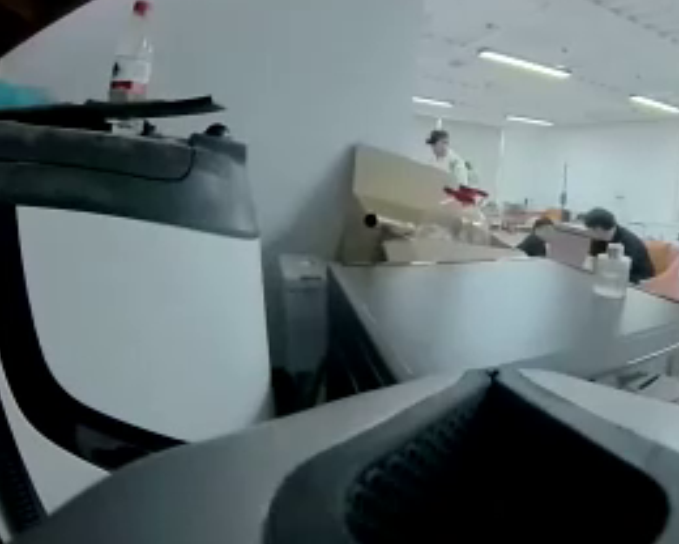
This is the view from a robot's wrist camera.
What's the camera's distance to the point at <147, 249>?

about 40 centimetres

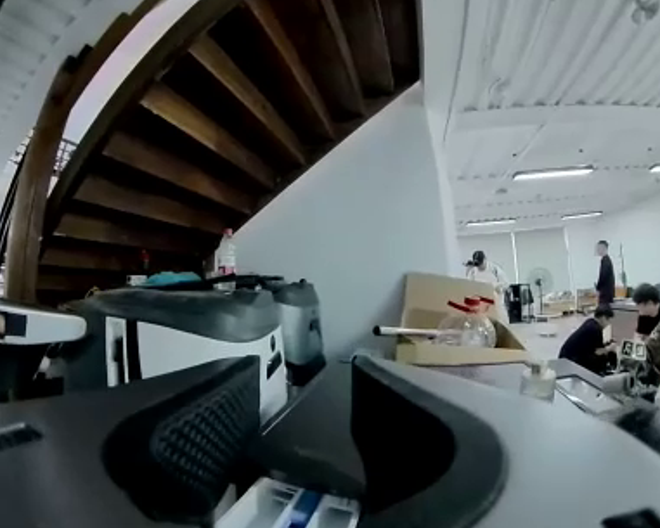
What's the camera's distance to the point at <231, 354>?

about 58 centimetres

